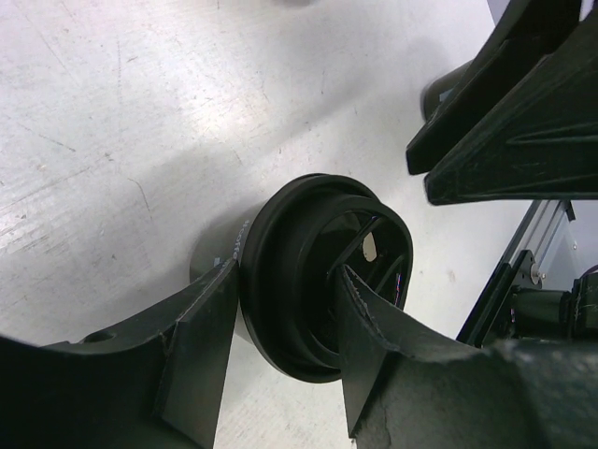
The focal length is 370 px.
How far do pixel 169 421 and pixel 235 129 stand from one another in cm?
20.0

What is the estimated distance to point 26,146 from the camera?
6.77 inches

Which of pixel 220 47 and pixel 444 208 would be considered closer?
pixel 220 47

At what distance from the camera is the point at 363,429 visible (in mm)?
81

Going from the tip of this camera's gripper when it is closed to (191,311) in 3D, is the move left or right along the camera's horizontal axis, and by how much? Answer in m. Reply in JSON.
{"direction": "left", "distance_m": 0.022}

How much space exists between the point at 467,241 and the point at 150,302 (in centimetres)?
35.1

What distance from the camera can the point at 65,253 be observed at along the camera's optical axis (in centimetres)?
17.9

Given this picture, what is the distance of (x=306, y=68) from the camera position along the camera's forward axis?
0.938 ft

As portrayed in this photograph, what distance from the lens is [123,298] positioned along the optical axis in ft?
0.63

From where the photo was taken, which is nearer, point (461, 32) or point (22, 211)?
point (22, 211)

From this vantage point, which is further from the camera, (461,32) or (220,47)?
(461,32)

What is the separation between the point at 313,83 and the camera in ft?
0.95

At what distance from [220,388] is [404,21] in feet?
1.26

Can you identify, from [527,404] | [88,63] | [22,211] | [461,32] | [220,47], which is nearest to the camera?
[527,404]

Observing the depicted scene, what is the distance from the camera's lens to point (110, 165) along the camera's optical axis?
0.637 feet

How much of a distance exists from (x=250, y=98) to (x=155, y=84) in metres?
0.07

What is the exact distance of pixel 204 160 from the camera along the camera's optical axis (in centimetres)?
22.7

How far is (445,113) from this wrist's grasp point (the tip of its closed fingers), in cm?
10.3

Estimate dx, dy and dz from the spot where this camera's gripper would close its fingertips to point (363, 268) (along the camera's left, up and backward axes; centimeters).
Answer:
(-3.3, 0.0, -0.7)

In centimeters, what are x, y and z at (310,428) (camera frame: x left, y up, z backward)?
(-1.0, -14.4, -26.4)

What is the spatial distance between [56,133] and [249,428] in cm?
20.4

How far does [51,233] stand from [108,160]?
0.05 m

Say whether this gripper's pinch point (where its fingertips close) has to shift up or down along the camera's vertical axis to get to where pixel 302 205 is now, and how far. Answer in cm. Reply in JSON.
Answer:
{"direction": "up", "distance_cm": 2.6}

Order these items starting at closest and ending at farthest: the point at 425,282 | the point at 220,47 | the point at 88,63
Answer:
the point at 88,63 < the point at 220,47 < the point at 425,282

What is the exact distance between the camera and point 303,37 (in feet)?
0.94

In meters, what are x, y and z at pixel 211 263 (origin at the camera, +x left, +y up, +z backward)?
(0.052, -0.021, -0.226)

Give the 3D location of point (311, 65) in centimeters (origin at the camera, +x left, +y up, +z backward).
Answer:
(-1.2, 12.8, -28.9)
